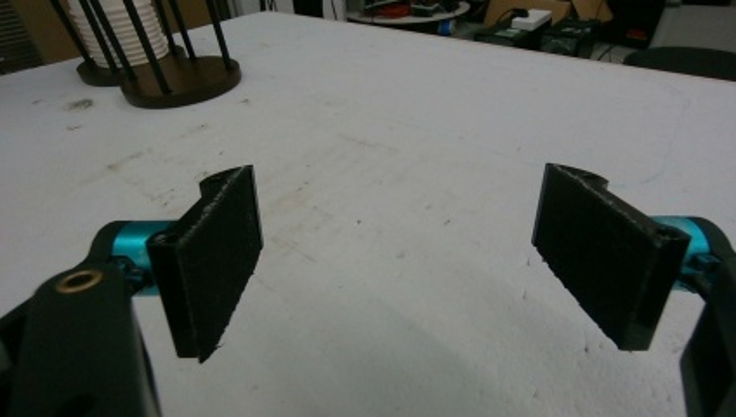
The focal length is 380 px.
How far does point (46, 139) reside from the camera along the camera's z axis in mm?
287

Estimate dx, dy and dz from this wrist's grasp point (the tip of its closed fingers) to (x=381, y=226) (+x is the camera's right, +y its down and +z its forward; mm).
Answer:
(-2, 3, 77)

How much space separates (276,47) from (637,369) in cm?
44.7

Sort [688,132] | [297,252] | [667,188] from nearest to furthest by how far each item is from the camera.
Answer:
[297,252]
[667,188]
[688,132]

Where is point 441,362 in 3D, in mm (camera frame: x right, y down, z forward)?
(26, 54, 133)

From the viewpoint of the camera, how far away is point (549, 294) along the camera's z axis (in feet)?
0.500

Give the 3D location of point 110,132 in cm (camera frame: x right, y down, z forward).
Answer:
(-20.1, -5.8, 29.2)

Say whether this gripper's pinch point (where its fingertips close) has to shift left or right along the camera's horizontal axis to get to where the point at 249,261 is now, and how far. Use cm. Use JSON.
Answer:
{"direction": "left", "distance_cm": 4.0}

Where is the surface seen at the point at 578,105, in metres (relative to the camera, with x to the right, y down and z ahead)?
(0.160, -0.078, 0.284)

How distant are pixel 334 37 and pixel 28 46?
1224 millimetres

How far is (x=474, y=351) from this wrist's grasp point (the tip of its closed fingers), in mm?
58

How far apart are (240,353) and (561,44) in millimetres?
1642

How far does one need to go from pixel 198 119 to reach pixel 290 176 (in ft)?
0.414

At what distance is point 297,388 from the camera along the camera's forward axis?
12.8cm

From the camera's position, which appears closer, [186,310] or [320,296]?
[186,310]

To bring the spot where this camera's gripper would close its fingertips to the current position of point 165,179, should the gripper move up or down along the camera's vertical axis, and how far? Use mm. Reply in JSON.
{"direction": "up", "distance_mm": 24}

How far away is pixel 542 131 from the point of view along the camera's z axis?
0.256 metres

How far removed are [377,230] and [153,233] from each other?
0.121 meters

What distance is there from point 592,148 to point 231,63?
31.6 centimetres

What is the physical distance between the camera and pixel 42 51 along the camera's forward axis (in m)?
1.152

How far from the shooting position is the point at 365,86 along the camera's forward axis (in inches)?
13.24

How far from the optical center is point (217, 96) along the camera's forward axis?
0.336m

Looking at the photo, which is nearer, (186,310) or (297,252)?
(186,310)

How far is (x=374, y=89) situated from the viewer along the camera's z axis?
1.077 feet

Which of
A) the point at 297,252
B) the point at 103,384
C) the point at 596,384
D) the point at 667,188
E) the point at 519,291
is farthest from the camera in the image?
the point at 667,188

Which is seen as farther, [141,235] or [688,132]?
[688,132]

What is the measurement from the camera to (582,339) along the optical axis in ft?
0.447
